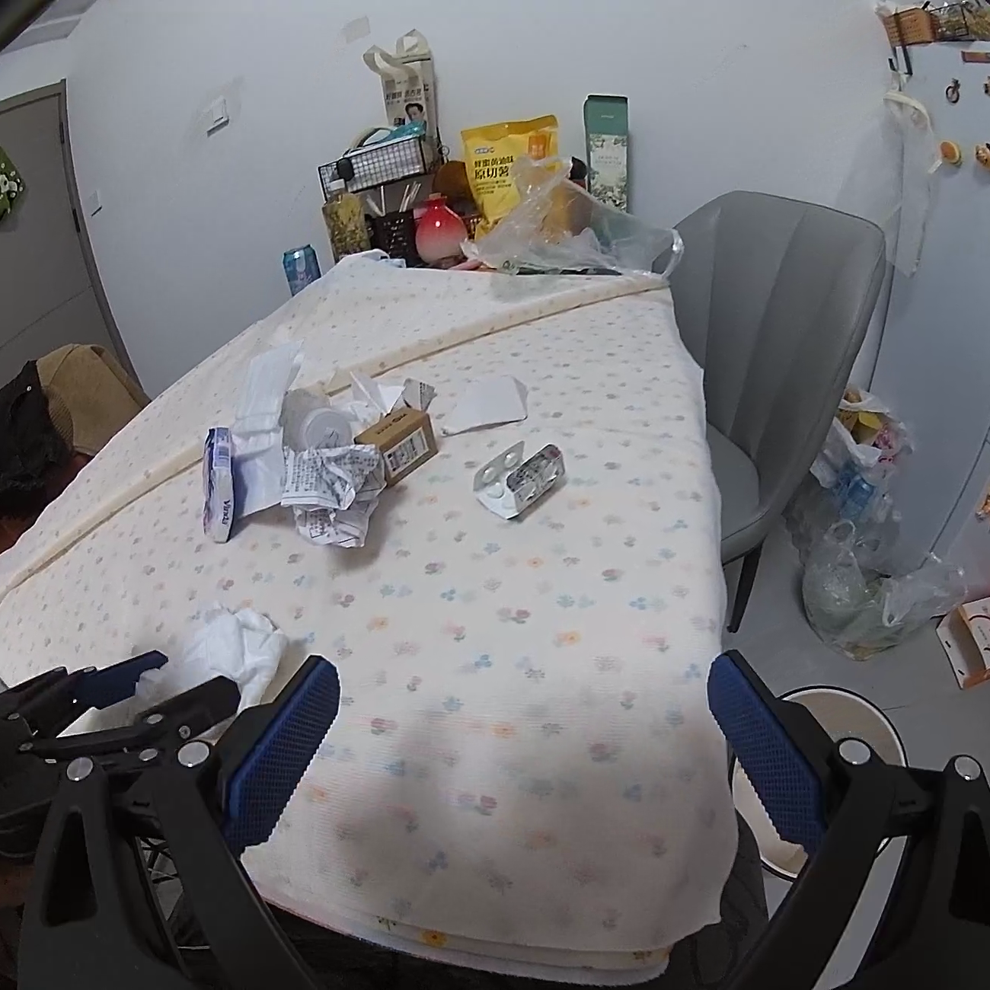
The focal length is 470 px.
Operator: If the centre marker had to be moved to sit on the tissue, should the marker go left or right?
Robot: Left.
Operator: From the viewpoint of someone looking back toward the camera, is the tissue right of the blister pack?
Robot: Yes.
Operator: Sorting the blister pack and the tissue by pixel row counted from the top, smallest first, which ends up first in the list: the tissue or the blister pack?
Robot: The blister pack.
